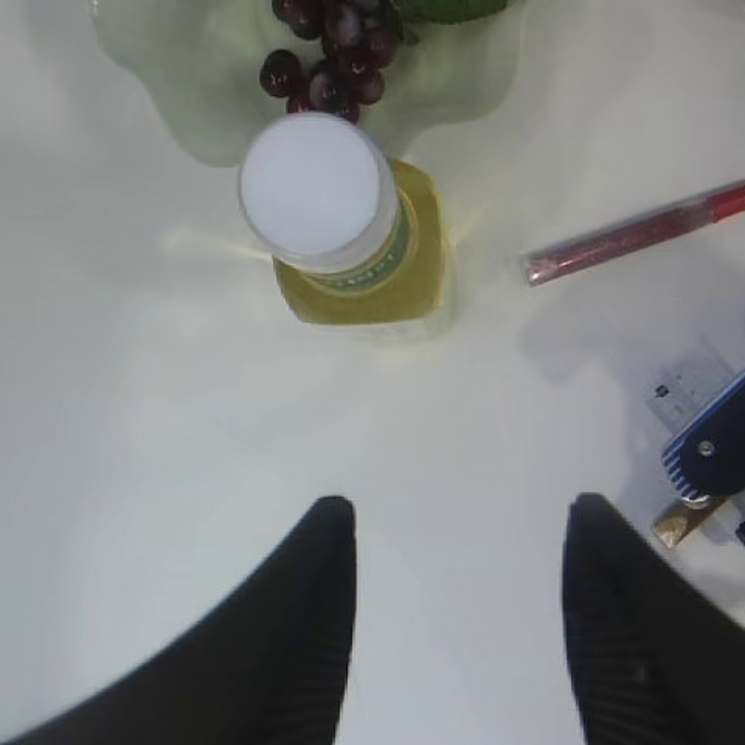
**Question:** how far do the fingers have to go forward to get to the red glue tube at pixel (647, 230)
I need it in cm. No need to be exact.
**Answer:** The red glue tube at pixel (647, 230) is 28 centimeters ahead.

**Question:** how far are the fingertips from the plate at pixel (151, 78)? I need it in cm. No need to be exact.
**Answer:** I'd put it at 32 centimeters.

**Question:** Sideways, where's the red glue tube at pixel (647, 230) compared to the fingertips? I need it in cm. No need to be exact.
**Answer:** It's 10 centimeters right.

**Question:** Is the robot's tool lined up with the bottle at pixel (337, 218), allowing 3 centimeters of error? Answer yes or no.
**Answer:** no

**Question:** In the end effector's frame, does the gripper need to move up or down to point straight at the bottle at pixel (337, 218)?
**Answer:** To aim directly at the bottle at pixel (337, 218), the end effector must shift, in its own frame, up.

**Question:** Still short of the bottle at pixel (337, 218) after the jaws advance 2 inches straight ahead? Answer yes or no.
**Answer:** yes

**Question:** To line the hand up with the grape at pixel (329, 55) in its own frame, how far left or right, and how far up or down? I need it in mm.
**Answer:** The sideways and vertical offset from the gripper's axis to the grape at pixel (329, 55) is 61 millimeters left and 71 millimeters up.

